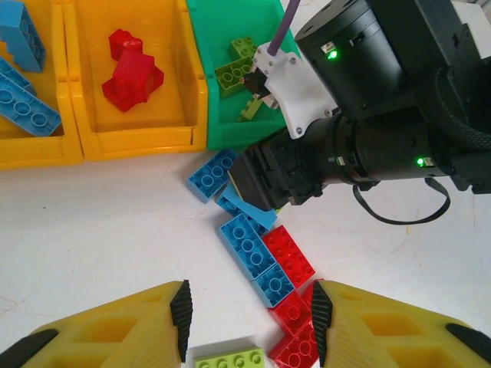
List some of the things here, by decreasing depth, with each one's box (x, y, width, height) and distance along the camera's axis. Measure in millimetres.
- green plastic bin: [187, 0, 111, 150], 376 mm
- yellow plastic bin: [63, 0, 145, 160], 359 mm
- red toy brick: [109, 29, 34, 32], 339 mm
- red toy brick: [263, 225, 52, 63], 326 mm
- blue toy brick: [219, 214, 57, 67], 321 mm
- blue toy brick: [252, 264, 43, 44], 312 mm
- red toy brick: [269, 291, 42, 45], 302 mm
- red toy brick: [113, 50, 42, 53], 301 mm
- red toy brick: [268, 324, 50, 44], 292 mm
- blue toy brick: [0, 74, 61, 62], 285 mm
- blue toy brick: [0, 1, 45, 72], 277 mm
- yellow plastic bin: [0, 0, 83, 169], 263 mm

